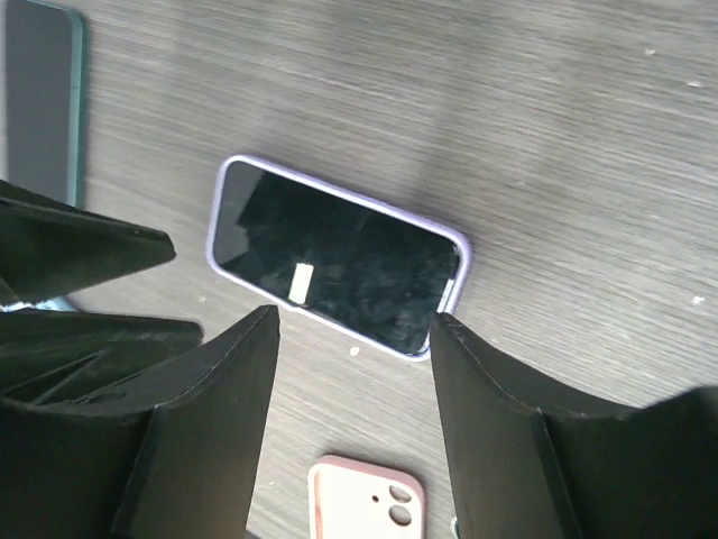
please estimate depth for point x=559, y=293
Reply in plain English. Maybe 0.213 meters.
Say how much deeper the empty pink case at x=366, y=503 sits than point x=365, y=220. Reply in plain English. I'd say 0.057 meters.
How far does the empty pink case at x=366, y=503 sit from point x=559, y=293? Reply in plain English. Roughly 0.185 meters.
